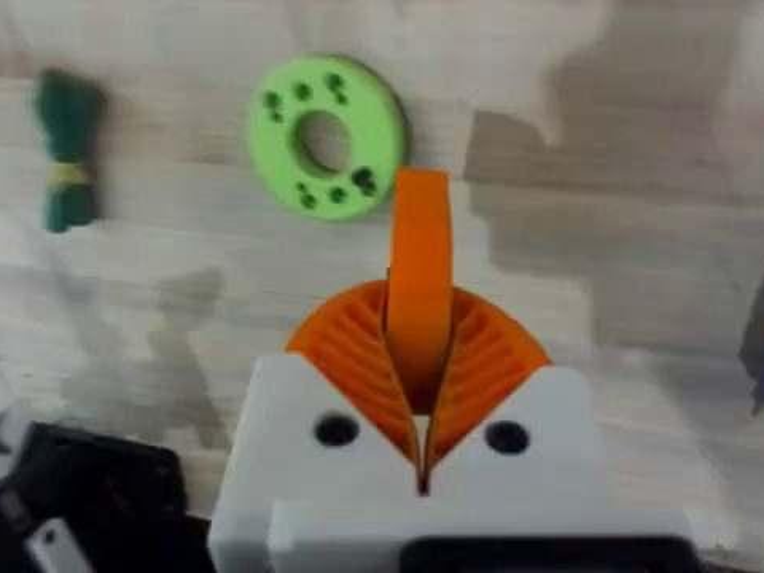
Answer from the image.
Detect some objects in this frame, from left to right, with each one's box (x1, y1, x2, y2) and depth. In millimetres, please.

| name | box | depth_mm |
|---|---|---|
| green string bundle | [33, 70, 105, 232] | 344 |
| green ring | [248, 56, 406, 220] | 303 |

